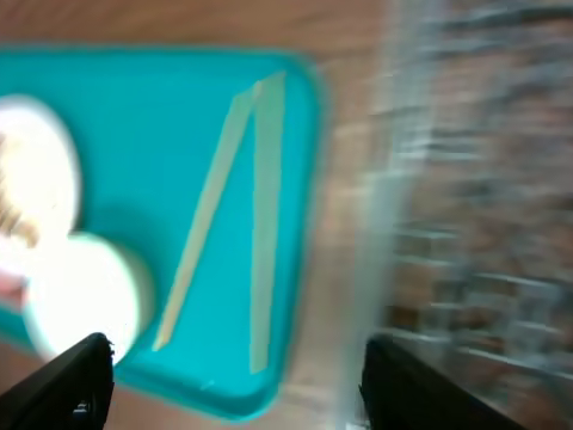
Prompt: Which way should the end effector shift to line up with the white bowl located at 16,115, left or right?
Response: left

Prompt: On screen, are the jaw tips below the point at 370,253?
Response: yes

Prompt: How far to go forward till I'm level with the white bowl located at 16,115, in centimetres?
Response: 34.0

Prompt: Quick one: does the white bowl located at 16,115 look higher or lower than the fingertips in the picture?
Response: higher

